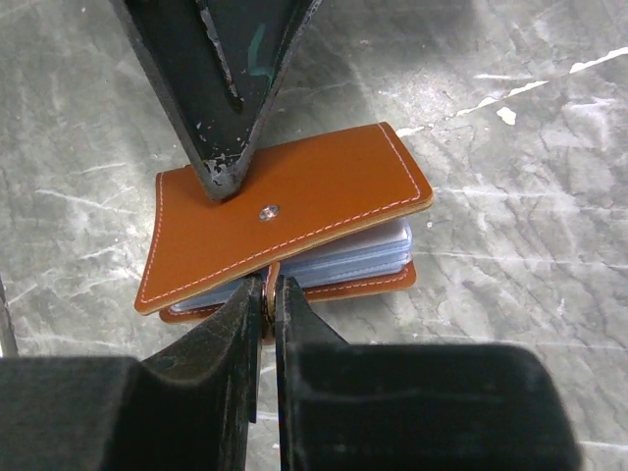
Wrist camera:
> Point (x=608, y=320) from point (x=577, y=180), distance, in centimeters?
Looks like 6.1 centimeters.
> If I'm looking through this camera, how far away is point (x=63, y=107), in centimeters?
Depth: 21.0 centimeters.
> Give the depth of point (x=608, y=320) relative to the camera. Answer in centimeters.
Roughly 18.4 centimeters from the viewpoint.
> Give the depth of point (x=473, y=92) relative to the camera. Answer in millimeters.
Around 198 millimeters.
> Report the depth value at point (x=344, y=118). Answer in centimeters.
Somewhere near 20.0 centimeters.
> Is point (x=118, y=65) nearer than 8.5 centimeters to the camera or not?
No
